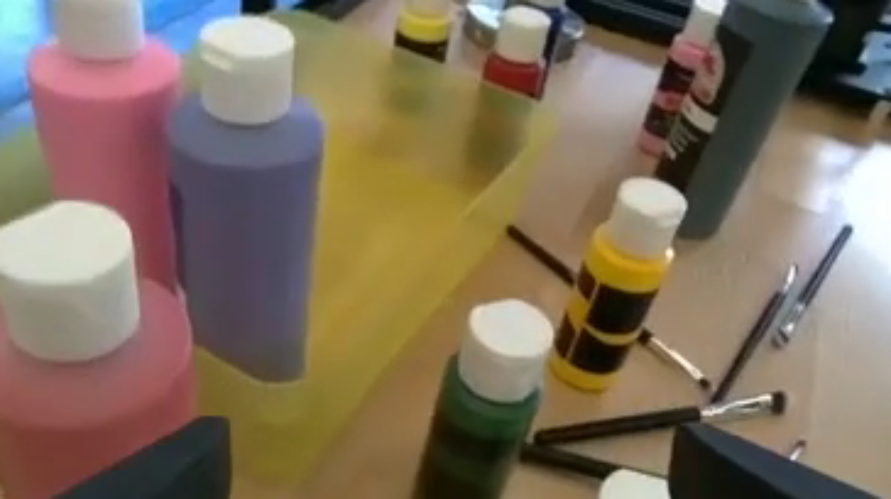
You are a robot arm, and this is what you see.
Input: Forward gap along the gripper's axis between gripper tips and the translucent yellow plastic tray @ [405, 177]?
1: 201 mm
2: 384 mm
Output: 2
